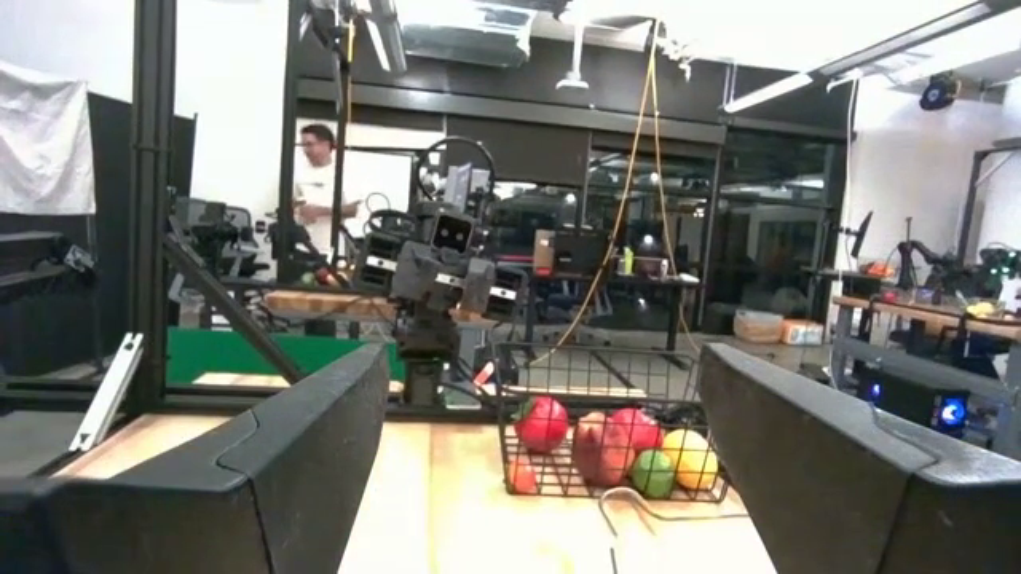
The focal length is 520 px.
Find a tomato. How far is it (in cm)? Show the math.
Position in the image: (540, 428)
Edge pixels: (523, 404), (560, 442)
Size in pixels = √((560 - 523)² + (442 - 404)²) = 53 px
Physical size ≈ 6.5 cm
Depth = focal length · physical size / size in pixels = 520 · 6.5 / 53 = 63.8 cm
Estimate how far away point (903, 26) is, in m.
2.934
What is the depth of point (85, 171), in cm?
308.0
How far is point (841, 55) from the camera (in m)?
3.442
